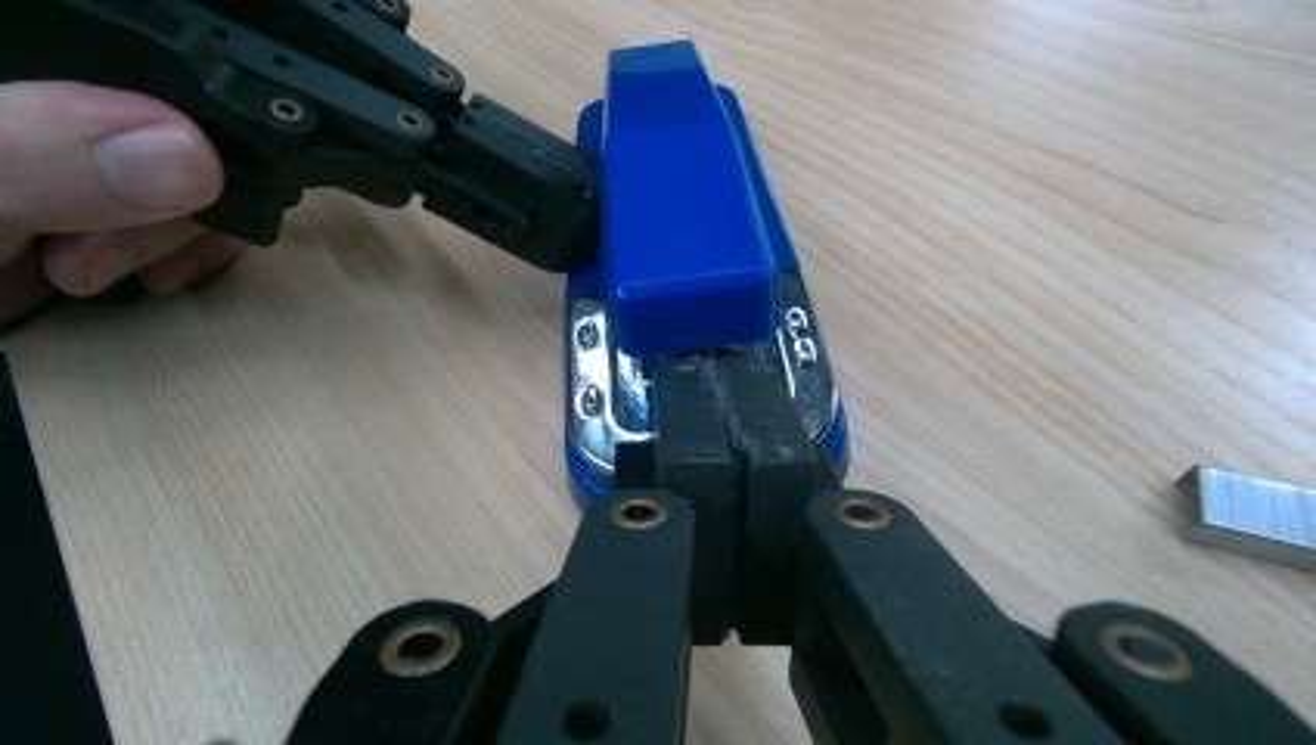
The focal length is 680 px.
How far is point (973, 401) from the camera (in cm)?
14.4
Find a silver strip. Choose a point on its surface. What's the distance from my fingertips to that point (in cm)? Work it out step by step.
Where the fingertips would meet: pixel (710, 411), depth ≈ 11.2 cm
Silver strip: pixel (1249, 513), depth ≈ 11.8 cm
Ahead = object depth - fingertip depth = 11.8 - 11.2 = 0.6 cm
Right of the fingertips ≈ 9.6 cm
Down from the fingertips ≈ 1.9 cm
Straight-line distance = √(ahead² + right² + down²) = √(0.6² + 9.6² + 1.9²) = 9.8 cm
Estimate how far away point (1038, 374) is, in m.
0.147
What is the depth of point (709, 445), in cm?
7.6
